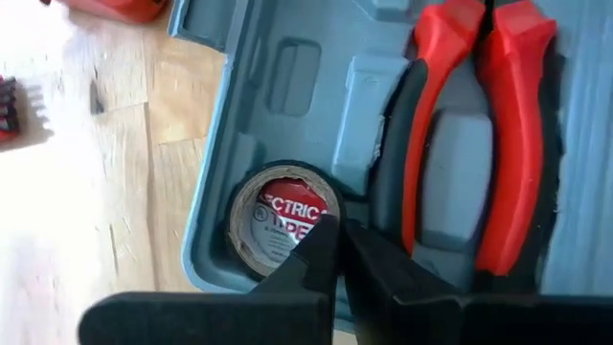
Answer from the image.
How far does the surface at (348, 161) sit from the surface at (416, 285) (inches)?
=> roughly 1.9 inches
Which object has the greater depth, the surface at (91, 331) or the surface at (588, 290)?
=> That would be the surface at (588, 290).
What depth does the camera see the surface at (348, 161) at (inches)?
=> I'd estimate 3.9 inches.
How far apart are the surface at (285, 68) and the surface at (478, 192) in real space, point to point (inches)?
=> Somewhere around 3.1 inches.
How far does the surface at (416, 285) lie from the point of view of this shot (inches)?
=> Depth: 2.4 inches.
